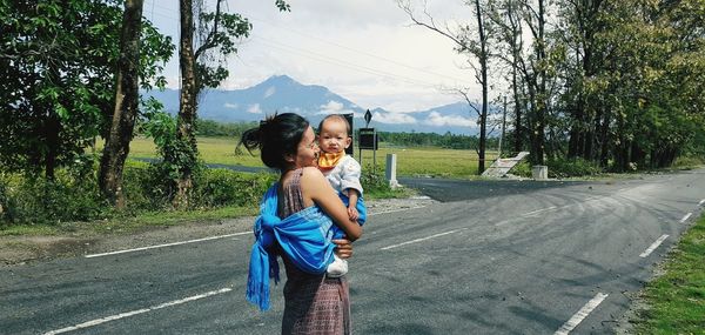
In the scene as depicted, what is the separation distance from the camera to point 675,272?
8.88 metres

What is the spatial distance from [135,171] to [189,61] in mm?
3573

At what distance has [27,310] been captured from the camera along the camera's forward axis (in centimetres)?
601

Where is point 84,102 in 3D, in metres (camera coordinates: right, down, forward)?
(-6.32, -1.52, 13.09)

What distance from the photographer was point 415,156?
77688 millimetres

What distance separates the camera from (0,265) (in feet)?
27.1

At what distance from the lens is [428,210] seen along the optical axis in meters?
16.6

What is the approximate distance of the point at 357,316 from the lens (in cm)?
621

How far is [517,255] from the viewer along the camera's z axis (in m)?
10.1

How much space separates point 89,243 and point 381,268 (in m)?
5.37

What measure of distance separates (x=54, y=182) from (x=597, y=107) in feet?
110

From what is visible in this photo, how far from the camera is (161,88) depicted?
48.5ft

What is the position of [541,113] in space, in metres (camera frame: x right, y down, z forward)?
(12.73, -3.65, 37.50)

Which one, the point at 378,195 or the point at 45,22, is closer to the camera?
the point at 45,22

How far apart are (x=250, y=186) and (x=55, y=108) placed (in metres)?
6.58

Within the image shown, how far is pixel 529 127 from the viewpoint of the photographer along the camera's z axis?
3981 centimetres

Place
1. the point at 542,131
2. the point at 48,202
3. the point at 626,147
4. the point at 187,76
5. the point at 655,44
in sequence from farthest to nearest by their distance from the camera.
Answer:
the point at 626,147 > the point at 542,131 > the point at 655,44 > the point at 187,76 > the point at 48,202

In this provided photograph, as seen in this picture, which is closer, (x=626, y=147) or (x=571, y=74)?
(x=571, y=74)

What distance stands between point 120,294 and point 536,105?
3288 centimetres

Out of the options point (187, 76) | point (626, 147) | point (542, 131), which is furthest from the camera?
point (626, 147)

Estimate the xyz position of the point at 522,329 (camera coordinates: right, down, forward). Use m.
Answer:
(1.84, 1.75, 6.01)

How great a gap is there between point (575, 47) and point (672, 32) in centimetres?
555

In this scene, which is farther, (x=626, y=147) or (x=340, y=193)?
(x=626, y=147)
